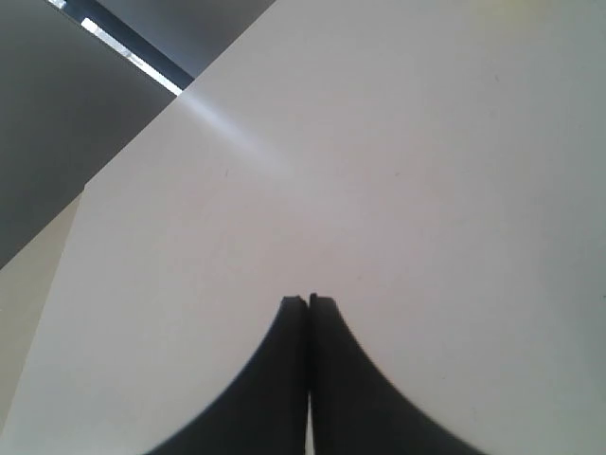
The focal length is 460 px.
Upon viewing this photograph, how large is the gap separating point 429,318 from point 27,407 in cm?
51.3

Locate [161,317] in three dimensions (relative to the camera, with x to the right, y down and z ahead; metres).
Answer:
(-0.133, 0.105, 0.443)

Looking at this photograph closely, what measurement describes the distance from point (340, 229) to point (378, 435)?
10.77 inches

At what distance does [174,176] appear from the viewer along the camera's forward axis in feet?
1.971

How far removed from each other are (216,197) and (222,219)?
41 millimetres

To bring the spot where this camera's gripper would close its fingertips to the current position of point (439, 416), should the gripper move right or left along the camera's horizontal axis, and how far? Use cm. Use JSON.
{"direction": "right", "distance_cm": 6.3}

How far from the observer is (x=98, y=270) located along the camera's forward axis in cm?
61.3

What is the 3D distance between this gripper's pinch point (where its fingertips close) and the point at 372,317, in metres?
0.168

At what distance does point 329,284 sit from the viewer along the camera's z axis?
315 millimetres

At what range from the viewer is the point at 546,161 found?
252mm

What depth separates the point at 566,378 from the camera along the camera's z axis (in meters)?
0.195

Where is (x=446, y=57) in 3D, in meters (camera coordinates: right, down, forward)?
(0.108, -0.111, 0.350)

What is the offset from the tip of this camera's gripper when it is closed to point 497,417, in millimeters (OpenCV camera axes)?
(84, 60, 86)

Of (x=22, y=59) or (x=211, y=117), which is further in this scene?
(x=22, y=59)

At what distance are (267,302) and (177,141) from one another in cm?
38.0

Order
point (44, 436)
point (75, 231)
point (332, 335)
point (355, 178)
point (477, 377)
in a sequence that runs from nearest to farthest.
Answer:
point (332, 335) < point (477, 377) < point (355, 178) < point (44, 436) < point (75, 231)

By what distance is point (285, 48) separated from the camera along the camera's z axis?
0.565 m

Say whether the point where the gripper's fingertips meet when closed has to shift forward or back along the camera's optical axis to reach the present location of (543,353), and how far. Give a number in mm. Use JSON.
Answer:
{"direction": "forward", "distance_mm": 87}

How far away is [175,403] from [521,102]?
323 mm

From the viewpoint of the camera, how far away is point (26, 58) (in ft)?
2.772

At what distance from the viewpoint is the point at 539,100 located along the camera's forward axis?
0.275 meters

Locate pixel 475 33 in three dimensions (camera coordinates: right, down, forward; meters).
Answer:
(0.126, -0.125, 0.340)

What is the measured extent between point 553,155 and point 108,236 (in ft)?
1.877

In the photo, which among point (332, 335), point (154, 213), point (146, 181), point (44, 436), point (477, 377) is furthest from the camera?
point (146, 181)

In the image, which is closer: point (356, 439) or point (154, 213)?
point (356, 439)

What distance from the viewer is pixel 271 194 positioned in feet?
1.380

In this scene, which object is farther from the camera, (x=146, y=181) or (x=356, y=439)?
(x=146, y=181)
